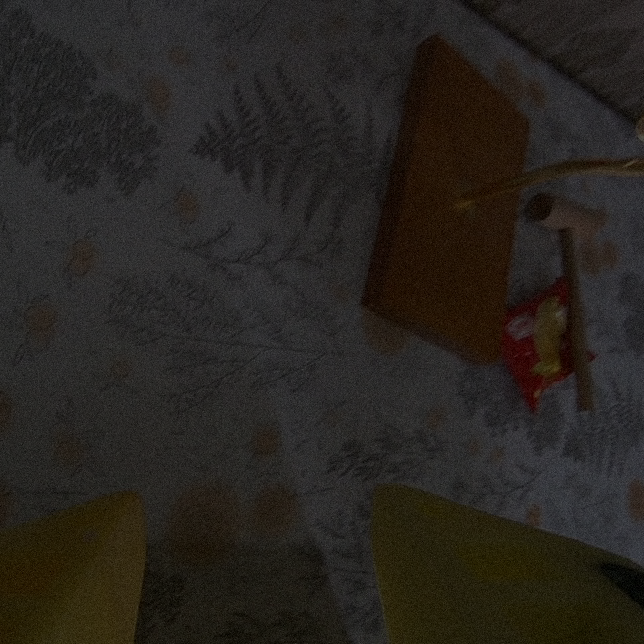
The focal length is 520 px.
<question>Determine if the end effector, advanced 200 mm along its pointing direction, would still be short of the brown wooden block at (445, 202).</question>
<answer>yes</answer>
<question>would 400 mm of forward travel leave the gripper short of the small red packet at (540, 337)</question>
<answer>no</answer>
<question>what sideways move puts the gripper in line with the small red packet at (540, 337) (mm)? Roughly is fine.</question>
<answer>218 mm right</answer>
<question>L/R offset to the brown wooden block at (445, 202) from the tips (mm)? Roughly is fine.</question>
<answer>133 mm right</answer>
